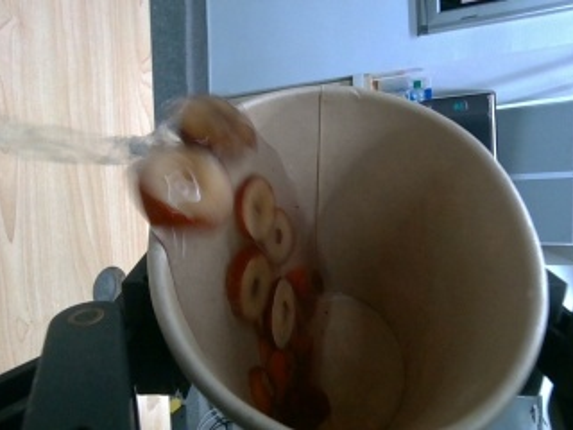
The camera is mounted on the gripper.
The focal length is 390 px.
> Who is nearer to the camera, the point at 378,146 or the point at 79,239?
A) the point at 378,146
B) the point at 79,239
A
> From this vantage point, how far off is the point at 77,120?
A) 0.55 m
B) 0.38 m
B
> what's the real distance the point at 79,239 to the point at 77,120
A) 0.12 m
B) 0.05 m
A
> Please determine how far apart the point at 271,142 and the point at 489,67 are.
A) 1.54 m
B) 0.66 m
C) 1.00 m
A
> What is the depth value of the point at 271,142?
A) 0.01 m
B) 0.03 m
C) 0.10 m
D) 0.05 m
C
> What's the depth of the point at 171,300 in this frame?
A) 0.29 m
B) 0.07 m
C) 0.14 m
D) 0.03 m
B
> which is deeper the point at 529,115 or the point at 489,67
A) the point at 529,115
B) the point at 489,67
A
